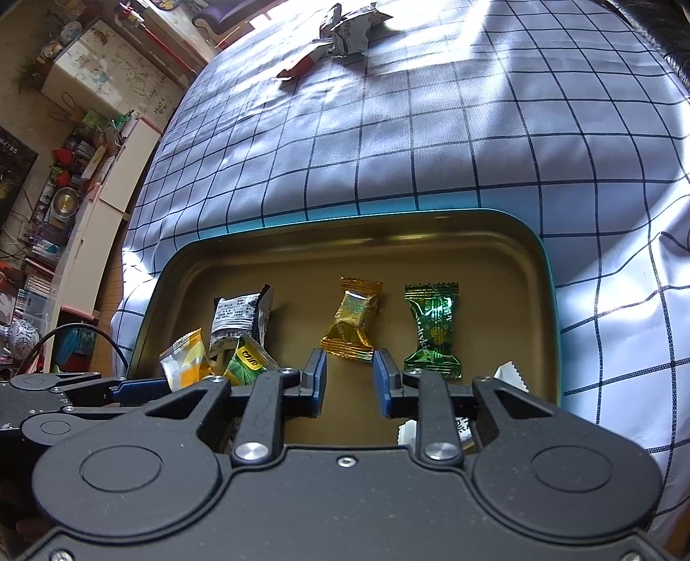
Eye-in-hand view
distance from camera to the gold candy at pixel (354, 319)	0.196 meters
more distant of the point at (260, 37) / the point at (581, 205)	The point at (260, 37)
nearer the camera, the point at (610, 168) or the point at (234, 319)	The point at (610, 168)
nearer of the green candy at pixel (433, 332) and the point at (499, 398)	The point at (499, 398)
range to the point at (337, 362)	0.205 meters
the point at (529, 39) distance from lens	0.194 meters
